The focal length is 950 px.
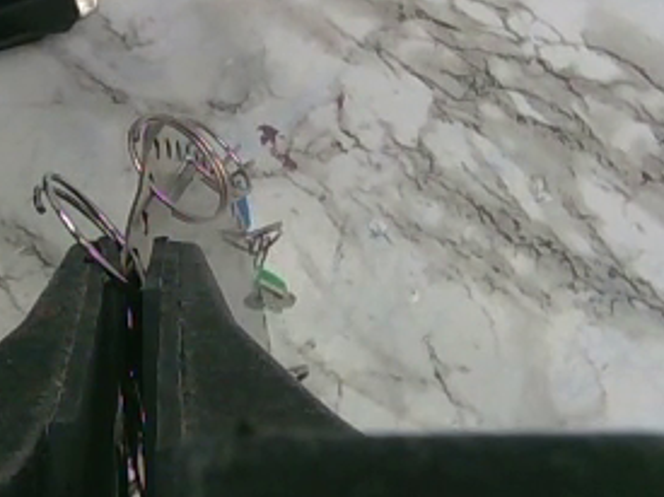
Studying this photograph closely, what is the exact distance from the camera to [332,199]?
15.94 inches

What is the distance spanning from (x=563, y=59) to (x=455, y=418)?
0.161 m

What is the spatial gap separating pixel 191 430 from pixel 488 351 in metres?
0.324

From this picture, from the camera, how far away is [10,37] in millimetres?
371

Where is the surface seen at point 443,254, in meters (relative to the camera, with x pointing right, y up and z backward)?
(0.044, -0.002, -0.400)

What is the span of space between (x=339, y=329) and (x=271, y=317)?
2.7 cm

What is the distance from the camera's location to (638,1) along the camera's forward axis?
1.410 feet

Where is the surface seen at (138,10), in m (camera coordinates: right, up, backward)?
(-0.089, 0.110, -0.425)

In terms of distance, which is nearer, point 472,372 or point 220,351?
point 220,351

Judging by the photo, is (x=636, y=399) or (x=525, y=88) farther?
(x=525, y=88)

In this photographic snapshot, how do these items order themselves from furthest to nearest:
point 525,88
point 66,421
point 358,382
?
point 525,88, point 358,382, point 66,421

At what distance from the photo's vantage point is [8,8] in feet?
1.149

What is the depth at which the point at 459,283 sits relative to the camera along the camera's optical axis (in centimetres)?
39.7

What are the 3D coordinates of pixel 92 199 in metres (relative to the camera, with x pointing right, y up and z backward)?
(-0.104, 0.021, -0.403)

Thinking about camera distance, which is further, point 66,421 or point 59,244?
point 59,244

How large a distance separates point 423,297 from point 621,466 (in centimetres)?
36.1

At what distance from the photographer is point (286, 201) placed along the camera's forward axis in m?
0.404

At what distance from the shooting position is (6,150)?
0.407m

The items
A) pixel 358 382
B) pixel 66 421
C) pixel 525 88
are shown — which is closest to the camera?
pixel 66 421

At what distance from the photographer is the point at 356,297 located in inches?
15.53

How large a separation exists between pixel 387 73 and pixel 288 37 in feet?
0.155

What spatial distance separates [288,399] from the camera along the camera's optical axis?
0.085 meters

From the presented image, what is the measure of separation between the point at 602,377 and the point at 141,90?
223 millimetres
